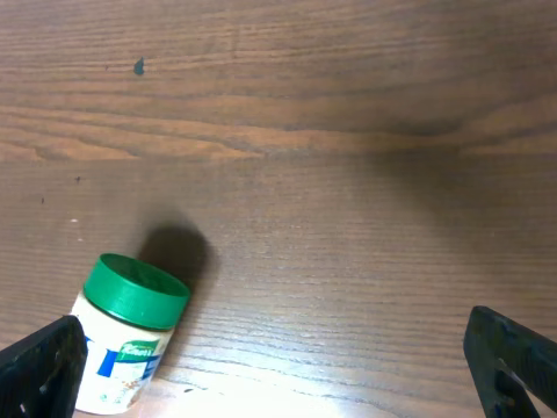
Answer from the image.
Question for the scene: gripper goes 24 centimeters ahead in its facing direction — is the green lid at <134, 290> still beyond it?
Answer: no
Work out how far left or right the green lid at <134, 290> is from the claw. (in cm)
Answer: left: 8.1 centimeters
